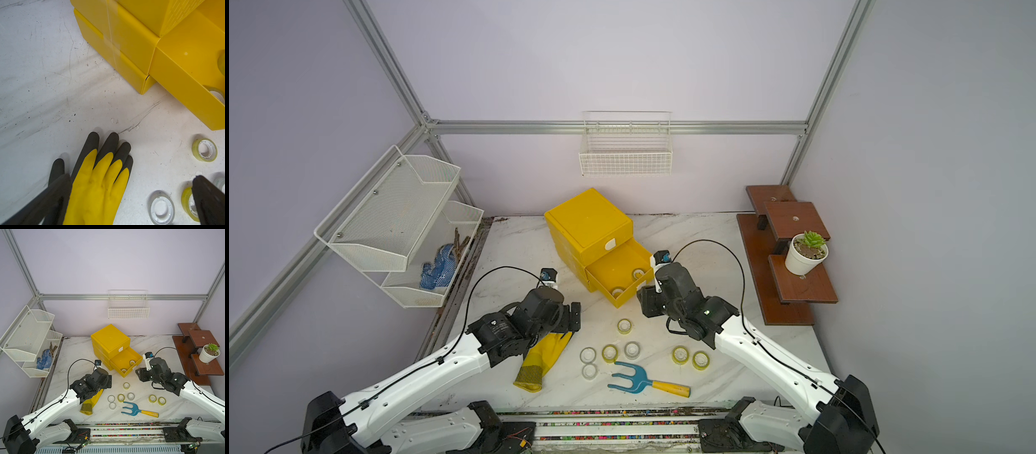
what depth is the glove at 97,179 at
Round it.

22 cm.

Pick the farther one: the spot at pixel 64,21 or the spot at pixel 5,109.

The spot at pixel 64,21.

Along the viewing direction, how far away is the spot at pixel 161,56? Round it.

15 cm.

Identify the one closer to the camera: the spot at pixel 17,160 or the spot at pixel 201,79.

The spot at pixel 201,79.

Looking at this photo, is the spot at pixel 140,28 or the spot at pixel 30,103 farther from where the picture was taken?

The spot at pixel 30,103.

